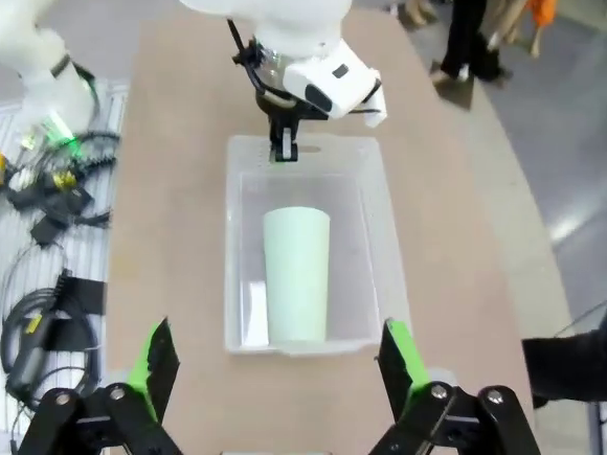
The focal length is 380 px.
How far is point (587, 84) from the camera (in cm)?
210.3
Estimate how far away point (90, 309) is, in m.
0.593
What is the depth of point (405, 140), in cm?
61.6
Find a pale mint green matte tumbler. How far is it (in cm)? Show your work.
Location: (295, 230)
Opposite edges: (296, 207), (296, 343)
Apparent size = 343 - 207 = 136 px
Physical size ≈ 15.3 cm
Distance = focal length * physical size / apparent size = 380 * 15.3 / 136 = 42.8 cm
